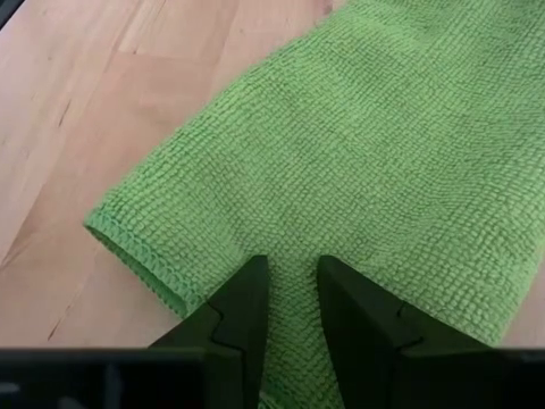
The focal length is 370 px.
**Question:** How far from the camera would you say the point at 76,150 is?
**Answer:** About 129 mm.

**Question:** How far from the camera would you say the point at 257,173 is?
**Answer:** About 115 mm.

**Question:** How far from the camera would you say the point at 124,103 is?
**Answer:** About 140 mm.

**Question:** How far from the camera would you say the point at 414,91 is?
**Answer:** About 135 mm.

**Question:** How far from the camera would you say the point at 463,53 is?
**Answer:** About 142 mm.

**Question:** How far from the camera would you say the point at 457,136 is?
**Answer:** About 127 mm.

